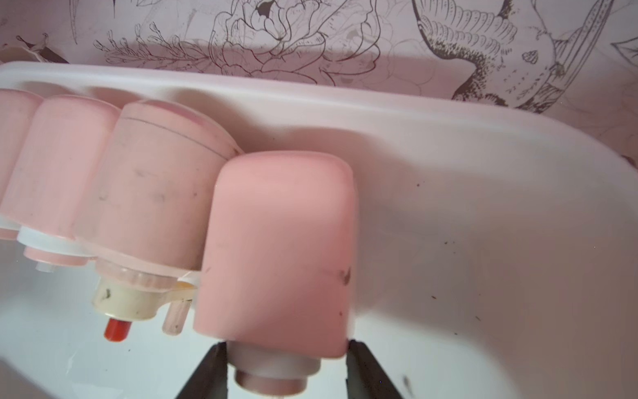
Question: How far is the pink sharpener near [275, 243] away from the spot at pixel [415, 63]? No need to be exact.
Answer: ~16 cm

Question: For this image, determine the depth of the pink sharpener near [275, 243]. No need to be exact.
Answer: ~8 cm

Question: How far is the spot at pixel [261, 167] from where the picture was taken? No need to be exact.
Answer: ~9 cm

Question: If I'm looking through this camera, how far away is the spot at pixel [497, 63]? No need to be exact.
Answer: ~18 cm

Question: How far is the spot at pixel [406, 341] from where the picture was taken? No need to be exact.
Answer: ~15 cm

Question: How much distance separates the camera from the spot at pixel [29, 286]? No need to be exact.
Answer: ~19 cm

